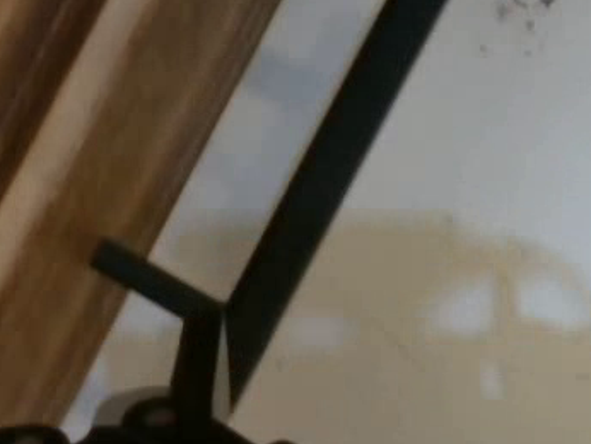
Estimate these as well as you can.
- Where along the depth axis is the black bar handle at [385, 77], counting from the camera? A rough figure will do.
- 0.27 meters
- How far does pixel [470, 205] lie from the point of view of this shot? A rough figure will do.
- 0.34 meters
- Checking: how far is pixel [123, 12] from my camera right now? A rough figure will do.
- 0.23 meters
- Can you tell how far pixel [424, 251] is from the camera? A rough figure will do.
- 0.34 meters
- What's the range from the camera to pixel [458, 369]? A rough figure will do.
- 0.34 meters
